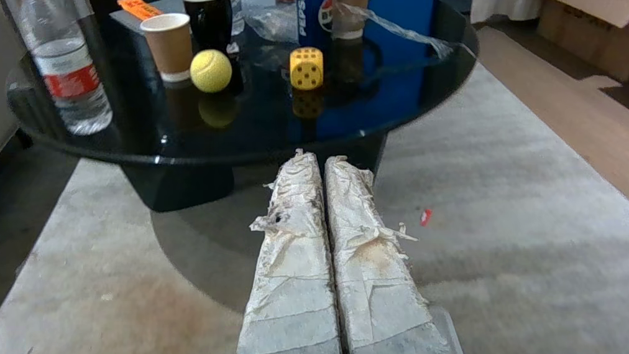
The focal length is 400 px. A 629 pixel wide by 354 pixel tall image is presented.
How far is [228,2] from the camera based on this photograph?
2.472 ft

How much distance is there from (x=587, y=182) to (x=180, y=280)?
1.089m

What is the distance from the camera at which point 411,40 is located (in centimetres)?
80.1

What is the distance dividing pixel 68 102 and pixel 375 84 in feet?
1.501

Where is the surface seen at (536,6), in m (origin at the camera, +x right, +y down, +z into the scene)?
(0.986, -0.759, 1.890)

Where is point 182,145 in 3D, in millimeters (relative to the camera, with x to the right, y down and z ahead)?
(-181, -42, 536)

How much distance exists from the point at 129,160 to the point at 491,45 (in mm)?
1758

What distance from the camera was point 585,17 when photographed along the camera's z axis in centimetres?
165.7

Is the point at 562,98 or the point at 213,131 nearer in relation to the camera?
the point at 213,131

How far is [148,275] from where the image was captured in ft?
2.939

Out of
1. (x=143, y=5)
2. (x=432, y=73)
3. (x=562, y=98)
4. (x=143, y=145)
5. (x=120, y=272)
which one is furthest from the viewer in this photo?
(x=562, y=98)

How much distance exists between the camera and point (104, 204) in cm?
109.2

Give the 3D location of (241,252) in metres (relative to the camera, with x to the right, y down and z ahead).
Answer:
(-0.179, 0.182, 0.950)

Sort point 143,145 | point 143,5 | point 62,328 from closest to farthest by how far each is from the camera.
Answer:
1. point 143,145
2. point 62,328
3. point 143,5

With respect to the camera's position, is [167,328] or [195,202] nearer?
[167,328]

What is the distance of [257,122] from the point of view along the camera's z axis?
579mm

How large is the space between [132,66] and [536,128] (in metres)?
1.210

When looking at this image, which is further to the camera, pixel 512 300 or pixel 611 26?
pixel 611 26

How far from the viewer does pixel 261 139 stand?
54.5cm

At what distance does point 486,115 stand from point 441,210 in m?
0.526

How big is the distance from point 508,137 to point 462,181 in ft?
0.960

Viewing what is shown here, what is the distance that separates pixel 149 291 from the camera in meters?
0.865

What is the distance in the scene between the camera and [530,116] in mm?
1400
